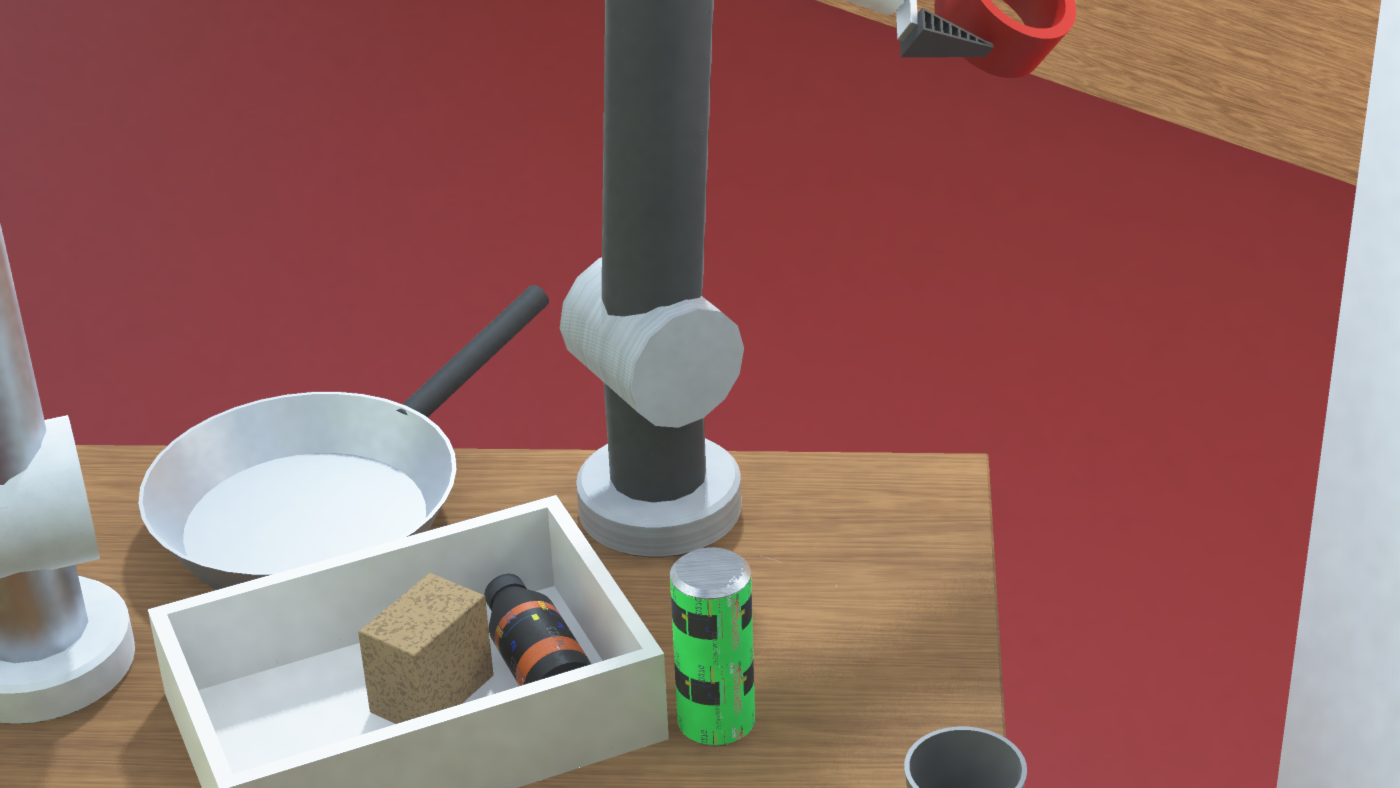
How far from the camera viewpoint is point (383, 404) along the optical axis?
1.892 metres

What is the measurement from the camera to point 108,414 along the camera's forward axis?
357.2 cm

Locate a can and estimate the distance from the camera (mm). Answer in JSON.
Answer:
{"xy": [713, 646], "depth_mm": 1551}

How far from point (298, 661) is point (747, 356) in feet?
6.580

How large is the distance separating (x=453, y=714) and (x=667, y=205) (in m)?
0.384

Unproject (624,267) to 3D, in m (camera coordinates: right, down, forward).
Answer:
(-0.053, -0.090, 1.680)

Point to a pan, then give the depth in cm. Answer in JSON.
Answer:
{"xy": [312, 471], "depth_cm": 188.5}

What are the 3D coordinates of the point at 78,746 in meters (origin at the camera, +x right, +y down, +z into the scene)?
(-0.426, 0.241, 1.626)

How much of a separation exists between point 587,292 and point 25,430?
0.411 m

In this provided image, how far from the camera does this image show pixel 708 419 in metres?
3.505

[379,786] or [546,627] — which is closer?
[379,786]

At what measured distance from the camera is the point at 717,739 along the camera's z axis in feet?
5.233

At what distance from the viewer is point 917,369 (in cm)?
360.0

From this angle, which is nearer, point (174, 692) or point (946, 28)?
point (174, 692)

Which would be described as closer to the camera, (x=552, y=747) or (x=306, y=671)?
(x=552, y=747)

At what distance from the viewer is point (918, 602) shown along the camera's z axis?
1726 mm

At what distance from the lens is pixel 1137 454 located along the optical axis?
3.393 metres

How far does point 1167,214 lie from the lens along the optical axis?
3973 millimetres

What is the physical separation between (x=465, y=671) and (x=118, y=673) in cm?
25.1
